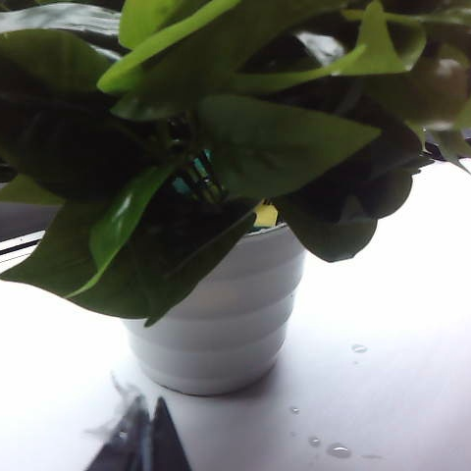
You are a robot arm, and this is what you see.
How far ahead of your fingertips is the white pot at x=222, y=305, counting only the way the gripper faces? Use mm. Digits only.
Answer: 142
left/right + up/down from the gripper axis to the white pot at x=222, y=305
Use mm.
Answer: right: 26 and down: 81
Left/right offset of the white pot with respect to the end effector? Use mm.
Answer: right: 26
